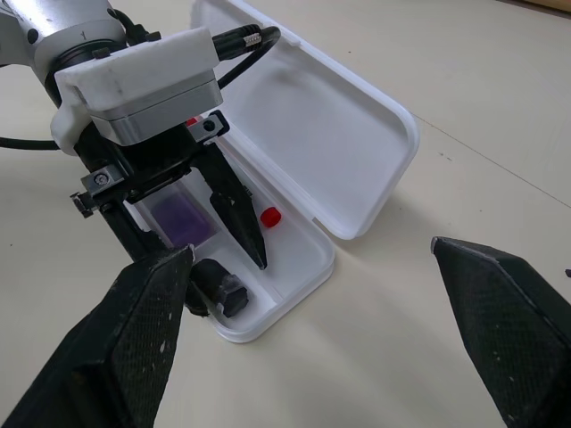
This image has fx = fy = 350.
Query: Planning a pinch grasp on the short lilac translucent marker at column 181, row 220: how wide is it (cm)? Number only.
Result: 2.8
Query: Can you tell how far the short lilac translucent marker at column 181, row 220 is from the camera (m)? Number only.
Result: 0.241
